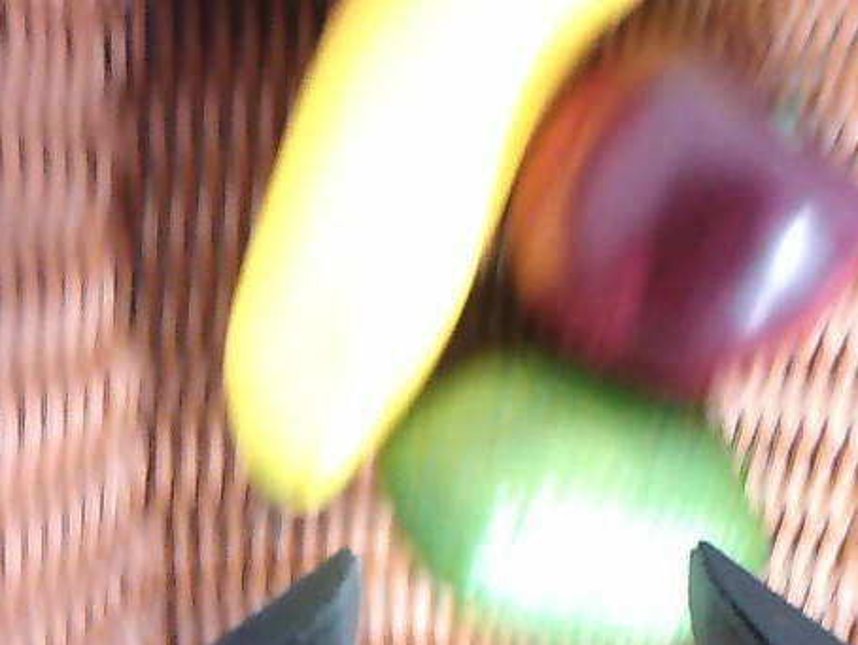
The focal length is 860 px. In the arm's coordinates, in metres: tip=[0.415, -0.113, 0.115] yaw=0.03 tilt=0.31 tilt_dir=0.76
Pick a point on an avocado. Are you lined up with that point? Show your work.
Avocado: pixel (571, 507)
Where the gripper would land: (485, 494)
Error right in the image: about 0.016 m
Error up in the image: about -0.003 m
Image right, in the arm's axes = (cos(yaw), sin(yaw)) = (cos(0.03), sin(0.03)) = (1.000, 0.030)
Image up, in the arm's axes = (-sin(yaw), cos(yaw)) = (-0.030, 1.000)
Move = error right * image right + error up * image up = 0.016 * (1.000, 0.030) + (-0.003) * (-0.030, 1.000) = (0.016, -0.003) m
Target = tip + move = (0.415, -0.113) + (0.016, -0.003) = (0.431, -0.116) m
Length of the move = sqrt(0.016^2 + (-0.003)^2) = 0.016 m
Lined up (within 0.02 m)? 0.016 < 0.02, so yes
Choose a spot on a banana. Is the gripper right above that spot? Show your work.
Banana: pixel (397, 156)
Where the gripper would land: (485, 494)
Error right in the image: about -0.014 m
Error up in the image: about 0.060 m
Image right, in the arm's axes = (cos(yaw), sin(yaw)) = (cos(0.03), sin(0.03)) = (1.000, 0.030)
Image up, in the arm's axes = (-sin(yaw), cos(yaw)) = (-0.030, 1.000)
Move = error right * image right + error up * image up = -0.014 * (1.000, 0.030) + 0.060 * (-0.030, 1.000) = (-0.016, 0.060) m
Target = tip + move = (0.415, -0.113) + (-0.016, 0.060) = (0.399, -0.053) m
Length of the move = sqrt((-0.016)^2 + 0.060^2) = 0.062 m
Lined up (within 0.02 m)? 0.062 >= 0.02, so no
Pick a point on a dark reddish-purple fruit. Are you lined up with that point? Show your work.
Dark reddish-purple fruit: pixel (702, 222)
Where the gripper would land: (485, 494)
Error right in the image: about 0.033 m
Error up in the image: about 0.049 m
Image right, in the arm's axes = (cos(yaw), sin(yaw)) = (cos(0.03), sin(0.03)) = (1.000, 0.030)
Image up, in the arm's axes = (-sin(yaw), cos(yaw)) = (-0.030, 1.000)
Move = error right * image right + error up * image up = 0.033 * (1.000, 0.030) + 0.049 * (-0.030, 1.000) = (0.032, 0.050) m
Target = tip + move = (0.415, -0.113) + (0.032, 0.050) = (0.447, -0.063) m
Length of the move = sqrt(0.032^2 + 0.050^2) = 0.059 m
Lined up (within 0.02 m)? 0.059 >= 0.02, so no
